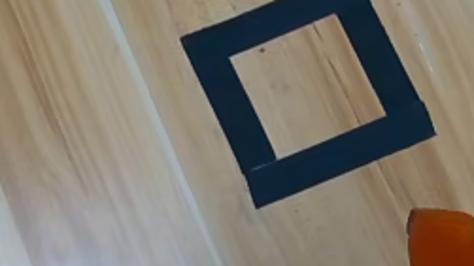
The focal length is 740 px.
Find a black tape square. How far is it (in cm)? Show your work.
Location: (274, 178)
Endpoints: (221, 124), (393, 50)
Size in the image = sqrt((393 - 221)**2 + (124 - 50)**2) = 187 px
True size ~ 10.0 cm
Depth = focal length * true size / size in the image = 740 * 10.0 / 187 = 39.6 cm
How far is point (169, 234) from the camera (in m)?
0.386
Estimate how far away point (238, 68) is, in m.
0.397
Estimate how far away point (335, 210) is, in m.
0.384
